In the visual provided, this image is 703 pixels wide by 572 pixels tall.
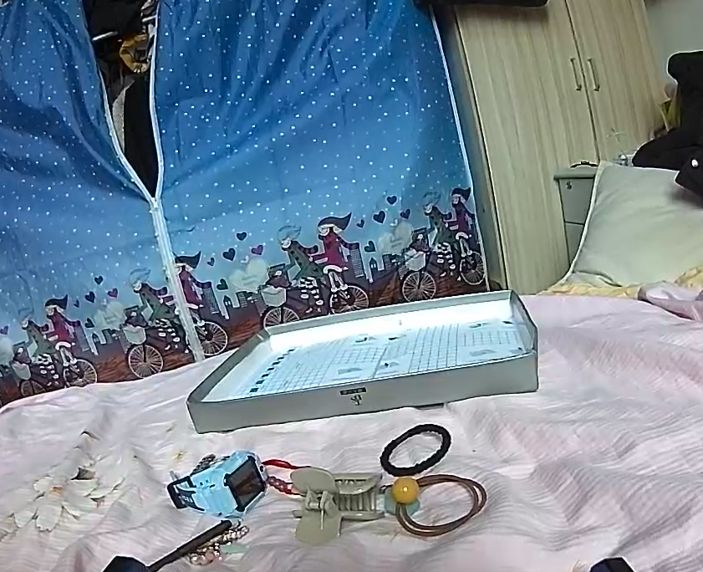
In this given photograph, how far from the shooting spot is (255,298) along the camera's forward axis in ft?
4.08

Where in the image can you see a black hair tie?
[416,448]

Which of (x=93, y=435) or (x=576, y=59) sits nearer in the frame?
(x=93, y=435)

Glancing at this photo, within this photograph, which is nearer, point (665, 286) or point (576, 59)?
point (665, 286)

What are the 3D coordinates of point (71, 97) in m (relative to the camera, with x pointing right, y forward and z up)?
(-0.699, 1.119, 0.525)

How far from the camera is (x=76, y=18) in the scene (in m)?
1.11

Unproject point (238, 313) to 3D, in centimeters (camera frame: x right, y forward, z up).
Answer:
(-27.6, 124.5, -6.1)

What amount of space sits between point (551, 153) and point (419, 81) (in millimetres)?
428

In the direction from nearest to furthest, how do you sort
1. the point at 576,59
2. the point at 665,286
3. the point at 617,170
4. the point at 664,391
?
the point at 664,391
the point at 665,286
the point at 617,170
the point at 576,59

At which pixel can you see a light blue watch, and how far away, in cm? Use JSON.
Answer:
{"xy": [224, 482], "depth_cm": 35.2}

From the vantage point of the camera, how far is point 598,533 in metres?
0.24

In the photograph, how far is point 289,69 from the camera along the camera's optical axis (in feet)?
3.95

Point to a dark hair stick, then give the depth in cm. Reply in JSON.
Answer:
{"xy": [191, 549], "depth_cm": 30.0}

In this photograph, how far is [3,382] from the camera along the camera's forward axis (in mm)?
1202

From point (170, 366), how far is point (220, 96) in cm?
69.7

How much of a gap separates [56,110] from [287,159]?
2.021ft

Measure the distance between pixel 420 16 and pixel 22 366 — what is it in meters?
1.40

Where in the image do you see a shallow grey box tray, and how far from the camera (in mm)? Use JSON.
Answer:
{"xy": [370, 402], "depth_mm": 451}

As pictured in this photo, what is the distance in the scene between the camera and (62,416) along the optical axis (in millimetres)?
649

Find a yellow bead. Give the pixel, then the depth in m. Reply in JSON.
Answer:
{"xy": [406, 491], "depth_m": 0.312}

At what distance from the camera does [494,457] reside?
34.8cm

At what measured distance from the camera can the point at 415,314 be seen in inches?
26.74
